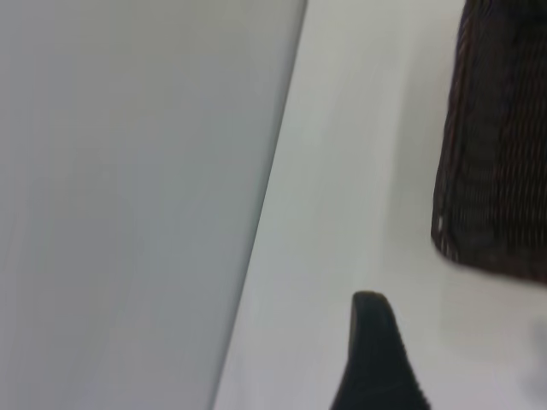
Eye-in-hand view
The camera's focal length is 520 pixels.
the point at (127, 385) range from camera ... 697 mm.
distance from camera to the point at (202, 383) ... 791 mm.
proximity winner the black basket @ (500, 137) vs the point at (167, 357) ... The black basket @ (500, 137).
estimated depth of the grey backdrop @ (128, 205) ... 643 mm.
